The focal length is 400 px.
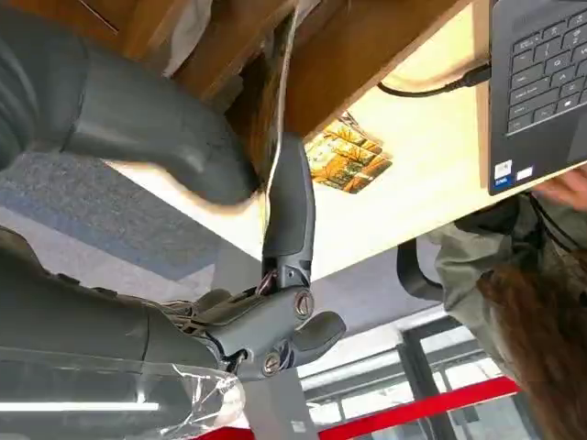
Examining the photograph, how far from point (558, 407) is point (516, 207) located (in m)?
0.298

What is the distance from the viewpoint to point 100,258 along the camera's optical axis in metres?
1.734

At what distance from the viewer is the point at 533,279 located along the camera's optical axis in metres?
0.641

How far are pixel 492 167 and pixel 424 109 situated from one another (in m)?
0.124

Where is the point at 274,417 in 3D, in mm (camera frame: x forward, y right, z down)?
(1042, -51, 524)

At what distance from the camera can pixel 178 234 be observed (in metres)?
1.709

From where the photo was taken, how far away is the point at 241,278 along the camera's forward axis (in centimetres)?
129.1

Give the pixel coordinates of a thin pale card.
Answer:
(276,137)

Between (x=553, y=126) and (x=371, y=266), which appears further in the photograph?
(x=371, y=266)

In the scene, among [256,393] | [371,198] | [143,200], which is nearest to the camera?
[371,198]

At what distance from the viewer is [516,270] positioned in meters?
0.656

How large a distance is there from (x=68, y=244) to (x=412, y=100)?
1.661m

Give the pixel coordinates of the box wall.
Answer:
(333, 69)

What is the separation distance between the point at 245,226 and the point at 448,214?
0.814 ft

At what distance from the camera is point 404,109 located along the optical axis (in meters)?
0.331

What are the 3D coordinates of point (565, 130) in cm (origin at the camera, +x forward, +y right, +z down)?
(38.4, 25.5, -8.4)

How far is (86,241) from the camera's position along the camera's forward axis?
5.314ft

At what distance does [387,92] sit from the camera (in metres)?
0.303

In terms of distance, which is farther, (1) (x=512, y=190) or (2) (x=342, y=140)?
(1) (x=512, y=190)
